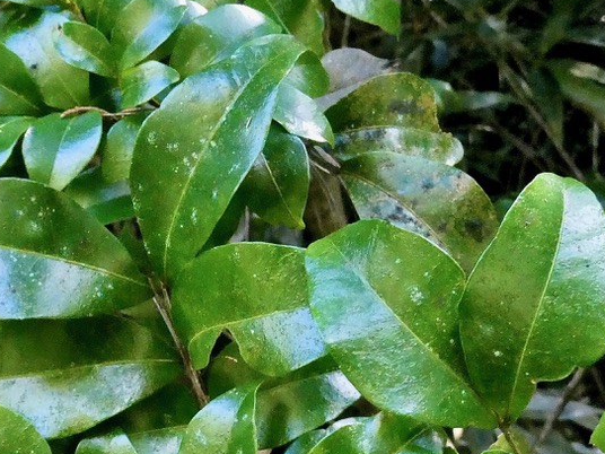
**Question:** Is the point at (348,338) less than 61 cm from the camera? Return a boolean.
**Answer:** True

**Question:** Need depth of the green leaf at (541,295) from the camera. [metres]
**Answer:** 0.296 m, roughly.

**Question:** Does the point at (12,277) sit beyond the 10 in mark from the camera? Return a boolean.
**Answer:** True

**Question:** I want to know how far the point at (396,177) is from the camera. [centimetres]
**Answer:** 43.8 cm from the camera.

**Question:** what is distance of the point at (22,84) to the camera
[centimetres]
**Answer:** I'd estimate 44.7 cm.

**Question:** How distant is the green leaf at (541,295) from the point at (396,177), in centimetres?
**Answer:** roughly 15.7 cm

